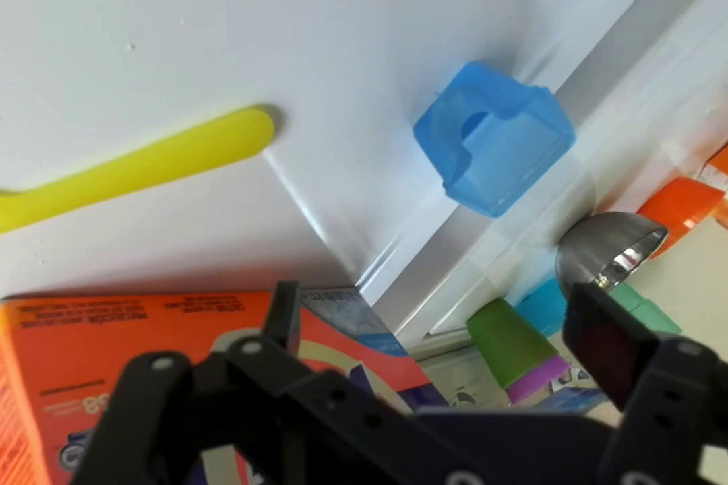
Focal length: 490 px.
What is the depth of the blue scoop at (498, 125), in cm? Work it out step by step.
Physical size ≈ 5.8 cm
Edges: (443, 181), (537, 87)
Apparent size = √((537 − 443)² + (181 − 87)²) = 133 px
Depth = focal length × physical size / apparent size = 490 × 5.8 / 133 = 21.4 cm
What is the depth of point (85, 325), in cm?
19.9
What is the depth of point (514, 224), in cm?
43.5
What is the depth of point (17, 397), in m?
0.167
